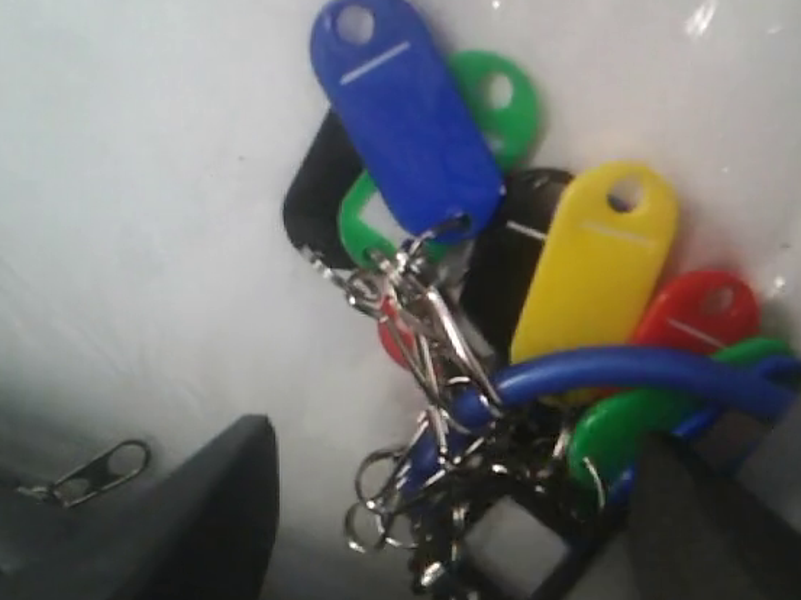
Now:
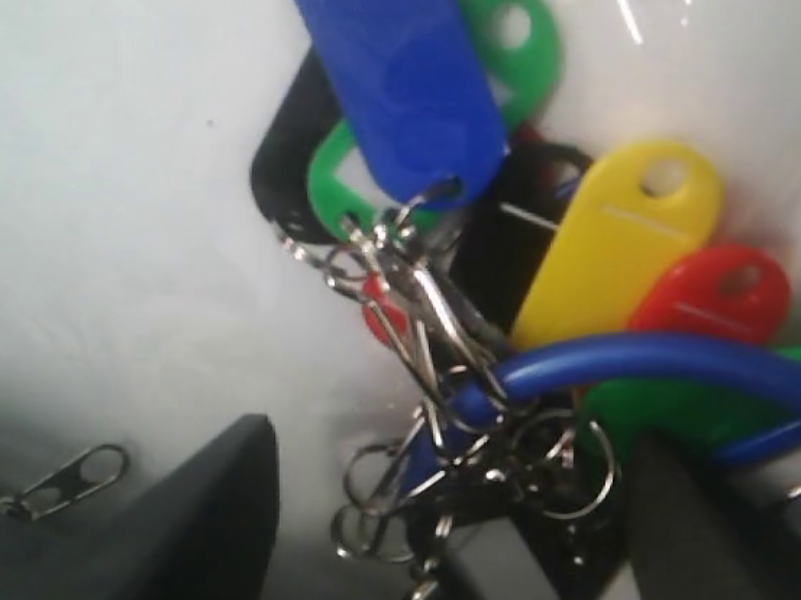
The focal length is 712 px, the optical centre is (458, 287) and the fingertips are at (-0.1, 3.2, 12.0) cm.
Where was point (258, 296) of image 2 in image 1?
[288, 314]
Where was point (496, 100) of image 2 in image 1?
[489, 150]
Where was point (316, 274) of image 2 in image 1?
[339, 292]
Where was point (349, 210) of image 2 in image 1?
[373, 246]
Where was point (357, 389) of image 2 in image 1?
[371, 401]
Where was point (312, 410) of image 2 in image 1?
[329, 420]
